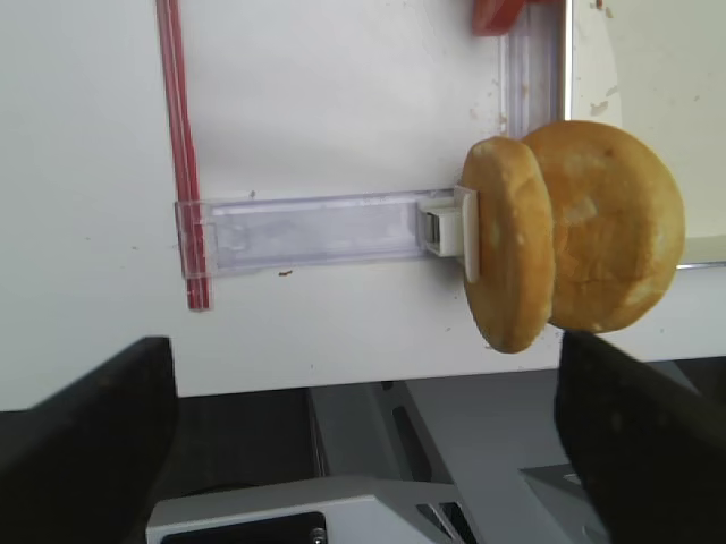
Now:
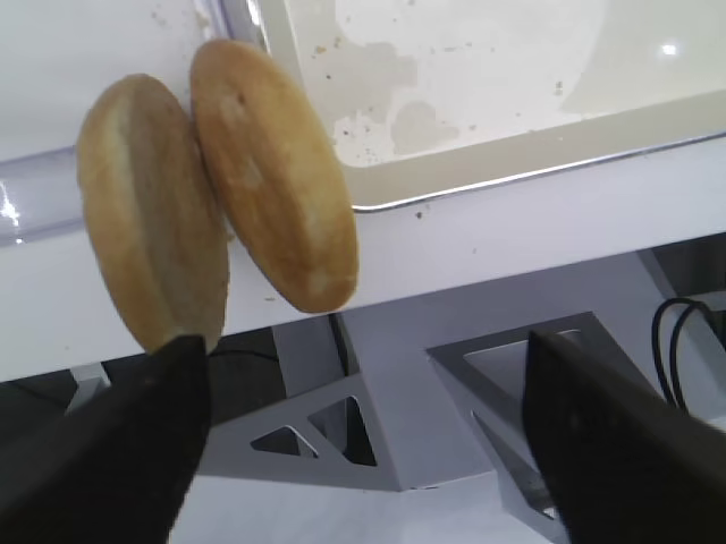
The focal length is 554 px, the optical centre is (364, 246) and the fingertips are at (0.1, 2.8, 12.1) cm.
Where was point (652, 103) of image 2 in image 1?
out of view
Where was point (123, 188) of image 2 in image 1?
[544, 192]
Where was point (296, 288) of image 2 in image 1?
[598, 304]
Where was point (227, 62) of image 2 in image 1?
[593, 132]
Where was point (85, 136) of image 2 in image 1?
[507, 158]
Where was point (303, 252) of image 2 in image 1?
[639, 263]
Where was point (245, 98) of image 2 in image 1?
[614, 151]
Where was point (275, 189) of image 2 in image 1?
[618, 218]
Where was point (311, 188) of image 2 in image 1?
[664, 214]
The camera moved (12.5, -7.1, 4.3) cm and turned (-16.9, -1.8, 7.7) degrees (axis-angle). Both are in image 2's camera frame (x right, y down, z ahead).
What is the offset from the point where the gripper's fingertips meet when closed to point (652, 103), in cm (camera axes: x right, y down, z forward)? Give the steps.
In image 1: out of view, so can't triangulate
Depth ~ 23.9 cm
Right of the camera = (x - centre x) * depth / focal length = (652 - 364) * 23.9 / 554 = 12.4 cm
Down from the camera = (y - centre y) * depth / focal length = (103 - 246) * 23.9 / 554 = -6.2 cm
Offset = (right, down, depth) - fingertips = (12.4, -6.2, 23.9) - (0.1, 2.8, 12.1) = (12.3, -9.0, 11.8) cm
Between the fingers? no
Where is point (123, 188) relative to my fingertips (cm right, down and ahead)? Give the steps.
In image 1: (544, 192)
Lens distortion: small
Corrected for the turn = (544, 192) rotated by (16.9, 1.8, -7.7) degrees = (558, -13)
Shift in x = 558 - 123 = 435 px
Pixels from centre = 558 - 364 = 194 px
Depth = (focal length * move right - pixels from centre * move ahead) / shift = (554 * 12.5 - 194 * 4.3) / 435 = (6925 - 834.2) / 435 = 6090.8 / 435 = 14.0 cm
Right of the camera = (x - centre x) * depth / focal length = (123 - 364) * 14.0 / 554 = -6.1 cm
Down from the camera = (y - centre y) * depth / focal length = (188 - 246) * 14.0 / 554 = -1.5 cm
Offset = (right, down, depth) - fingertips = (-6.1, -1.5, 14.0) - (0.1, 2.8, 12.1) = (-6.2, -4.3, 1.9) cm
Between the fingers? no
